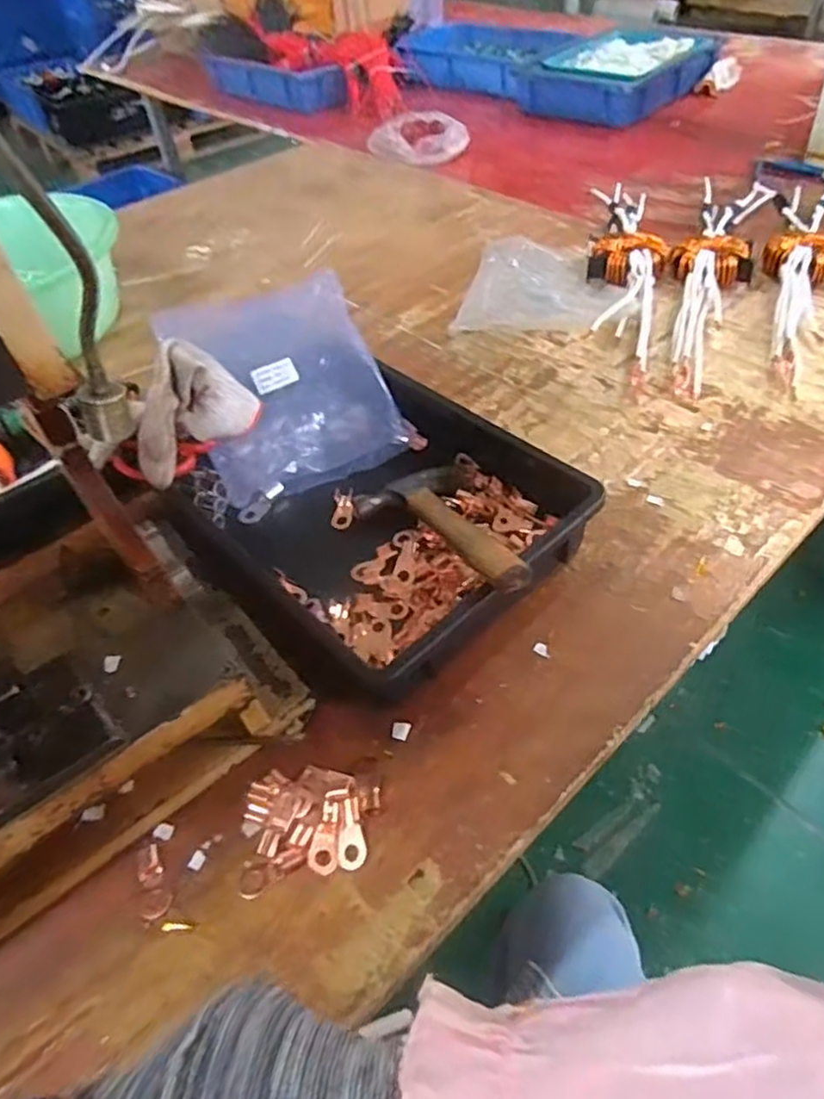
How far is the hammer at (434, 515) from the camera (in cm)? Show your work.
Opposite edges: (356, 497), (528, 583)
Real span across the line of sight ≈ 15.0 cm
Span in the image = sqrt((528 - 356)^2 + (583 - 497)^2) = 192 px
Focal length ≈ 680 px
Distance = focal length * real span / span in the image = 680 * 15.0 / 192 = 53.1 cm
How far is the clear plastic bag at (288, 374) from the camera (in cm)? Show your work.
Opposite edges: (244, 299), (325, 484)
Real span across the line of sight ≈ 19.6 cm
Span in the image = sqrt((325 - 244)^2 + (484 - 299)^2) = 202 px
Distance = focal length * real span / span in the image = 680 * 19.6 / 202 = 66.0 cm
